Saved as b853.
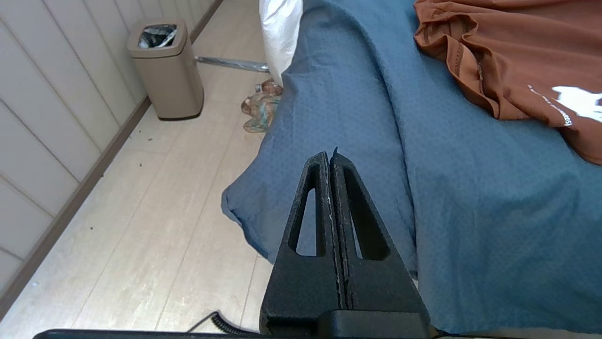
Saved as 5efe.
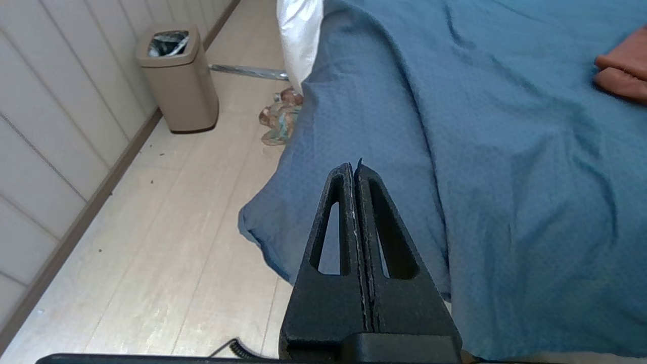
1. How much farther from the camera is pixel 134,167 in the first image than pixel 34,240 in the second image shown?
20.2 cm
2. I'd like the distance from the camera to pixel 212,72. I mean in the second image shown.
about 141.1 cm
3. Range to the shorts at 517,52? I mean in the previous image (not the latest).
about 40.9 cm
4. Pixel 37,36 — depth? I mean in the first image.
about 75.7 cm
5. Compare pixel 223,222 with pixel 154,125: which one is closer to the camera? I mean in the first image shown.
pixel 223,222
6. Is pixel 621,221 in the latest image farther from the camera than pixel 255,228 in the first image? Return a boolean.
false
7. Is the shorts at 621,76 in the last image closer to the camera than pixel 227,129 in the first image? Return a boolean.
true
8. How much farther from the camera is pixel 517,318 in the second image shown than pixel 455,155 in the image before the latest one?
5.7 cm
